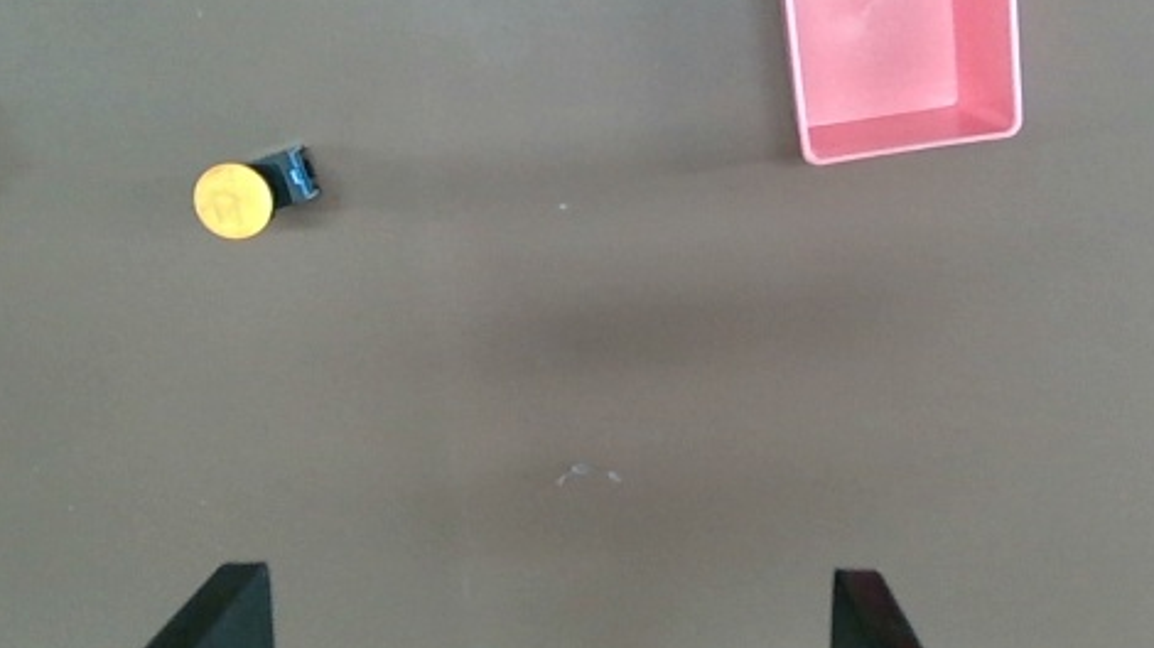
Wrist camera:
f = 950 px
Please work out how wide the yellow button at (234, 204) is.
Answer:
39mm
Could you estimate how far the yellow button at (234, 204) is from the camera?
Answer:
479mm
